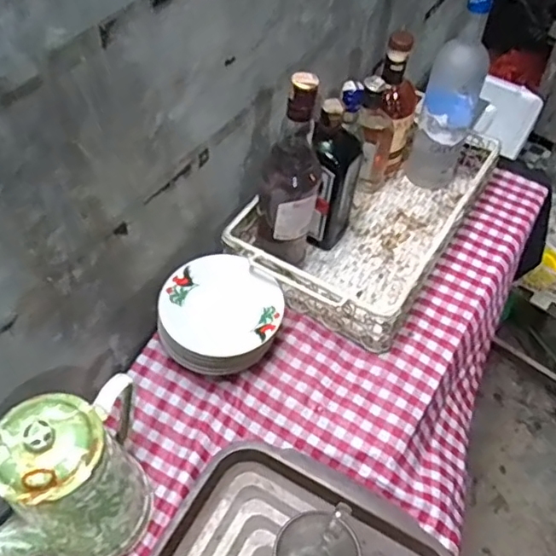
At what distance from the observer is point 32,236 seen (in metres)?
0.487

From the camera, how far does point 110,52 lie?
464mm

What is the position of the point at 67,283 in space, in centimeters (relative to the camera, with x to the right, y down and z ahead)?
(-20.7, 0.5, 55.2)

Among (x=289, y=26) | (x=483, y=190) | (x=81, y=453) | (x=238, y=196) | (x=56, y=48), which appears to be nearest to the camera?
(x=56, y=48)

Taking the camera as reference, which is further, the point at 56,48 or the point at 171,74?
the point at 171,74

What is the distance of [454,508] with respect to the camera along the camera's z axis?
2.157 ft

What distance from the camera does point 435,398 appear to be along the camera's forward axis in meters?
0.701

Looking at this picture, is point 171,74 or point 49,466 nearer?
point 49,466

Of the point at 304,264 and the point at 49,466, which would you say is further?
the point at 304,264

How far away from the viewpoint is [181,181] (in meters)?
0.643

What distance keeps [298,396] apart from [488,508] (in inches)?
33.31

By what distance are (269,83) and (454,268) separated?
36.1 cm

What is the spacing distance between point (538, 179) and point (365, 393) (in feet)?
1.576

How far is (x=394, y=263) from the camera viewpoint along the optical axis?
31.36 inches

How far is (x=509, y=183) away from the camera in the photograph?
2.950ft

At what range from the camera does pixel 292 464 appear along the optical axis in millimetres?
651

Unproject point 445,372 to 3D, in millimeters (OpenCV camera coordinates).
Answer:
(213, 120, 714)

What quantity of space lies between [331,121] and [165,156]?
0.209m

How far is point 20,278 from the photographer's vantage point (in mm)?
497

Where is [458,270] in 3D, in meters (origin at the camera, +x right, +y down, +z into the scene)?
(0.256, -0.010, 0.797)

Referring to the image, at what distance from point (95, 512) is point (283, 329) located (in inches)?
12.41

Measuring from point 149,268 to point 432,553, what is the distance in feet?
1.463

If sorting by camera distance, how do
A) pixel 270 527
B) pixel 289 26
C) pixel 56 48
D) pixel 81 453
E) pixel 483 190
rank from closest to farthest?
pixel 56 48 → pixel 81 453 → pixel 270 527 → pixel 289 26 → pixel 483 190
